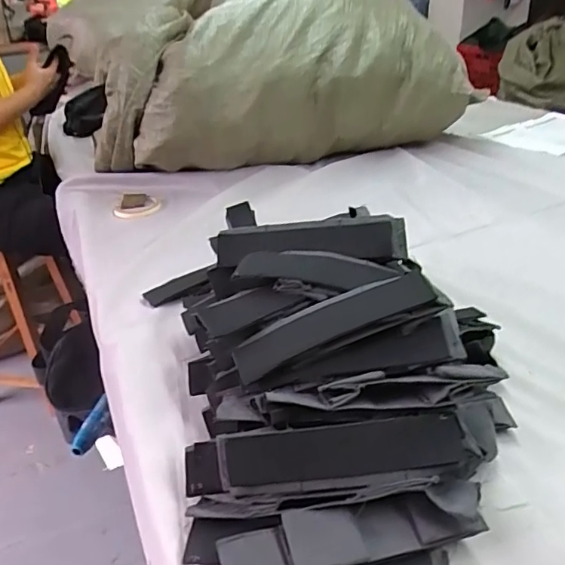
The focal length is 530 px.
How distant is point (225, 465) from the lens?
0.421 meters

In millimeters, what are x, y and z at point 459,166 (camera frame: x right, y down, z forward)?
(383, -252, 1145)

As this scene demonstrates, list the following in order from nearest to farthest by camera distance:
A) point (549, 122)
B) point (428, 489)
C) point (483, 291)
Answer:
1. point (428, 489)
2. point (483, 291)
3. point (549, 122)

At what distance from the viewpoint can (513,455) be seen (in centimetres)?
49.0

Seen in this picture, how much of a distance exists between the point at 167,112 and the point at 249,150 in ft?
0.598

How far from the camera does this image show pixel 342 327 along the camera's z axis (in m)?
0.462

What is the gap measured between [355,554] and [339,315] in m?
0.186

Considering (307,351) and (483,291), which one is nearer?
(307,351)

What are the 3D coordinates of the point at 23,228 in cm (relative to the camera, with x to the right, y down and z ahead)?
(-66.0, -13.7, 132.1)

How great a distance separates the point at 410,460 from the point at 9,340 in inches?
65.16

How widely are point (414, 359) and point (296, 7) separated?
947 millimetres

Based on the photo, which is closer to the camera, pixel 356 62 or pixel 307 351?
pixel 307 351

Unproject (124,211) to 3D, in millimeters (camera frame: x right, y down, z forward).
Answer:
(-312, -141, 1030)

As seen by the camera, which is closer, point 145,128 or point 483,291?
point 483,291

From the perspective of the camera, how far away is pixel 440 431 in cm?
42.9

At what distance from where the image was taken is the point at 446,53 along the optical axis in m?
1.141

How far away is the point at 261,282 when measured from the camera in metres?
0.516

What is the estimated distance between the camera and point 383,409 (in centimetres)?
42.9

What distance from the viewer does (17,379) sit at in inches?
62.20

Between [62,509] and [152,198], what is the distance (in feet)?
2.690

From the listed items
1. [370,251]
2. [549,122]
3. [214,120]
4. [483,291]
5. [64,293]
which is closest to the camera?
[370,251]

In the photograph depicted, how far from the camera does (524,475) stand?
47.4 centimetres

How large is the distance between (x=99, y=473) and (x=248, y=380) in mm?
1072
